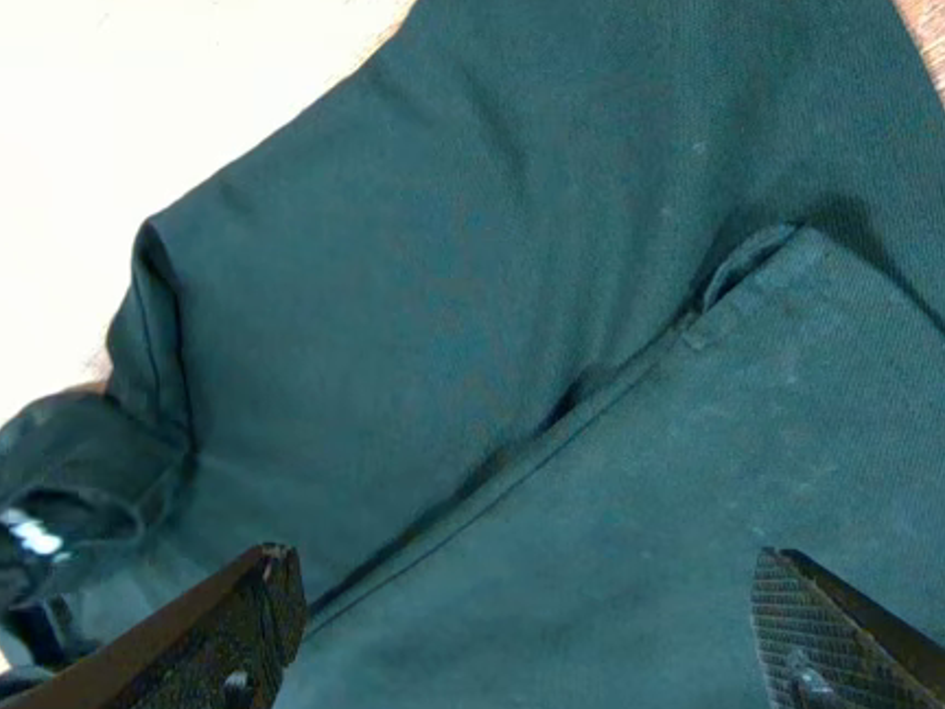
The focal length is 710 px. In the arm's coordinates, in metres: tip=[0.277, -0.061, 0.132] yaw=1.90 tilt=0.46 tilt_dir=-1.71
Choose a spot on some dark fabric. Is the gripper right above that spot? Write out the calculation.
Dark fabric: at (644, 93)
Where the gripper would land: (708, 348)
Gap right in the picture ~ -0.025 m
Gap up in the picture ~ 0.074 m
Picture right, in the arm's axes = (cos(yaw), sin(yaw)) = (cos(1.90), sin(1.90)) = (-0.323, 0.946)
Picture up, in the arm's axes = (-sin(yaw), cos(yaw)) = (-0.946, -0.323)
Move = gap right * picture right + gap up * picture up = -0.025 * (-0.323, 0.946) + 0.074 * (-0.946, -0.323) = (-0.062, -0.048) m
Target = tip + move = (0.277, -0.061) + (-0.062, -0.048) = (0.215, -0.109) m
Length of the move = sqrt((-0.062)**2 + (-0.048)**2) = 0.078 m
Lined up (within 0.02 m)? 0.078 >= 0.02, so no
